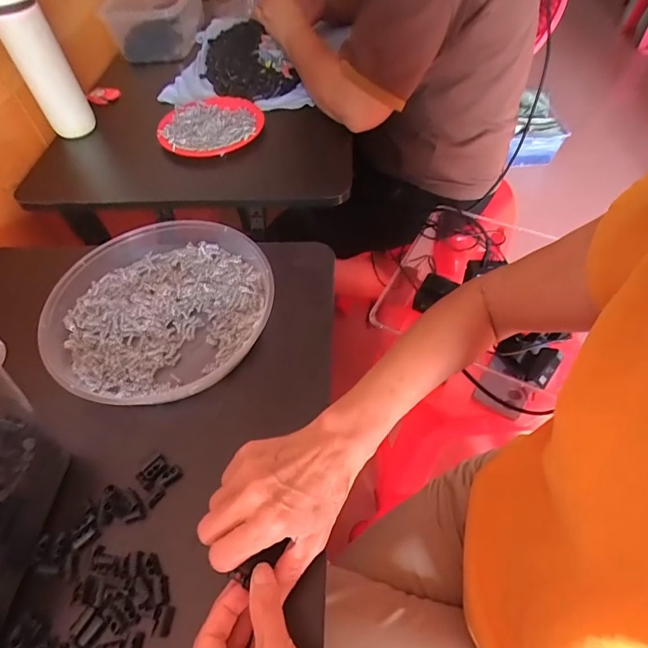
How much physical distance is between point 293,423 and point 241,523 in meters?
0.170

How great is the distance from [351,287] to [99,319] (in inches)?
25.21

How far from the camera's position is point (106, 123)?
759 mm

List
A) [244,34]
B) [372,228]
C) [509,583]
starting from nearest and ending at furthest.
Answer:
[509,583]
[372,228]
[244,34]

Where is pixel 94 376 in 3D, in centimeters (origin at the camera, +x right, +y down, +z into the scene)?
(-22.8, 5.2, 42.2)

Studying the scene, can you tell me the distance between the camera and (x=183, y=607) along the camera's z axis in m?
0.320

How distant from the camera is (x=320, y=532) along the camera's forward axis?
297 mm

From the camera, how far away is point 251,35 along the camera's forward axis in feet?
2.834

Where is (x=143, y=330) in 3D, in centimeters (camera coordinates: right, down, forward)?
(-19.2, 0.7, 44.9)

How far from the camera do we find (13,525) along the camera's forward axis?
310mm

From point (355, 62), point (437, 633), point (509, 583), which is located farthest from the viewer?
point (355, 62)

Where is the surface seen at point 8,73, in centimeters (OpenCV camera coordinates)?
(-47.4, -37.5, 63.6)

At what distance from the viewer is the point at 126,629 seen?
0.300 metres

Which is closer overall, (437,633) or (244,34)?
(437,633)

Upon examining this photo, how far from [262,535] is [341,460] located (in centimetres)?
7.4

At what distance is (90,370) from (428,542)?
0.400 metres

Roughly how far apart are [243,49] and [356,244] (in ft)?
1.535

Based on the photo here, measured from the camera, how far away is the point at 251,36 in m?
0.867

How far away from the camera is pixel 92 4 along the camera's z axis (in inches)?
32.92

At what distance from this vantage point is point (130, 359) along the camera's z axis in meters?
0.431

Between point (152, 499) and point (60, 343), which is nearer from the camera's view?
point (152, 499)

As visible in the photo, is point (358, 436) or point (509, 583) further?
point (509, 583)

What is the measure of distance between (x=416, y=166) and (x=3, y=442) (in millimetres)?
751
